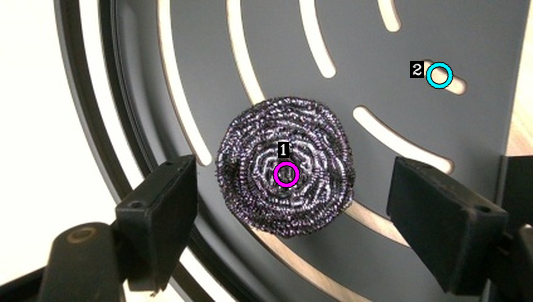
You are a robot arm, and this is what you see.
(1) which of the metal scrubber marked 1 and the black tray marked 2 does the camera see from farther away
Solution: The black tray
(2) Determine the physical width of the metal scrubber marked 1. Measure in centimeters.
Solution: 5.5 centimetres
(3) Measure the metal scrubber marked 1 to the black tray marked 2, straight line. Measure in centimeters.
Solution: 9.9 centimetres
